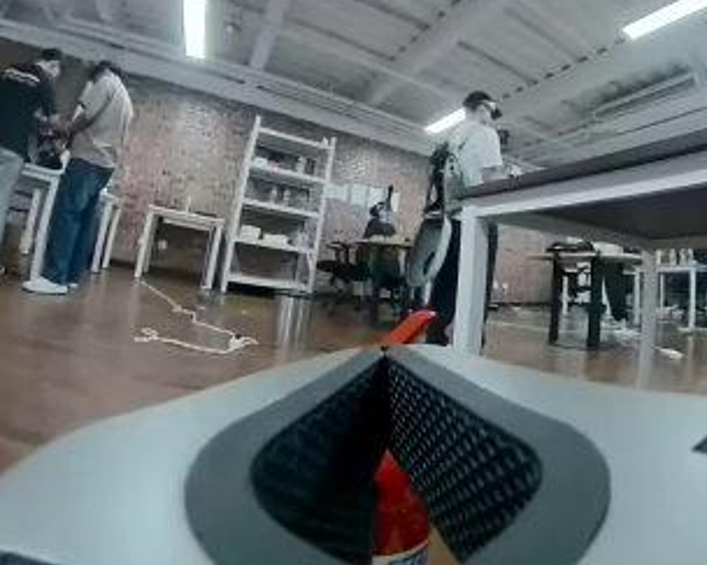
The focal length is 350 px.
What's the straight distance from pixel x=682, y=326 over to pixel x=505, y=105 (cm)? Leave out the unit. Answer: 387.6
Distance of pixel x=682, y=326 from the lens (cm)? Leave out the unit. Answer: 367.9
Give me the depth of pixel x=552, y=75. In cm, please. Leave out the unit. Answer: 338.5
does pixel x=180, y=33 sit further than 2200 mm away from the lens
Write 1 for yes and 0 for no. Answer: 1
